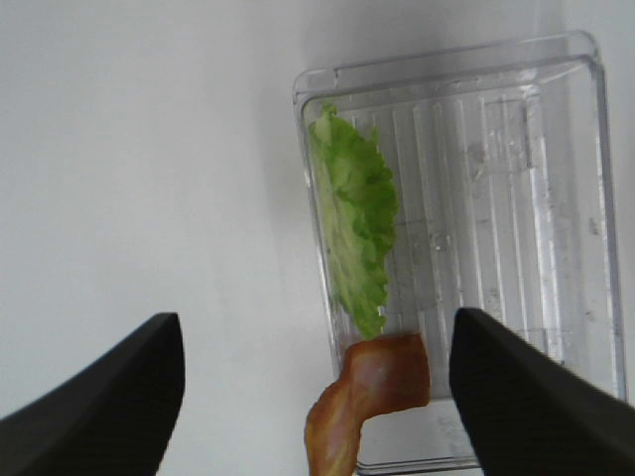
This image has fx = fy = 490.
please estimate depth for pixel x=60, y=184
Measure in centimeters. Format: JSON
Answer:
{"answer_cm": 27.6}
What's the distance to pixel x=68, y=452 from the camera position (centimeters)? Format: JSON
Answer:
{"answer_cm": 6.7}
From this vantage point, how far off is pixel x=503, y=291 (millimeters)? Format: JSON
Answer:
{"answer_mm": 275}
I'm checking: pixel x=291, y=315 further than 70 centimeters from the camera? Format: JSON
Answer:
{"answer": false}
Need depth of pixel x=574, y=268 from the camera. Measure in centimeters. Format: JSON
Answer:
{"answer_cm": 27.0}
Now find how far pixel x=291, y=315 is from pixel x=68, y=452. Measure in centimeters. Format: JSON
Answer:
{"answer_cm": 21.8}
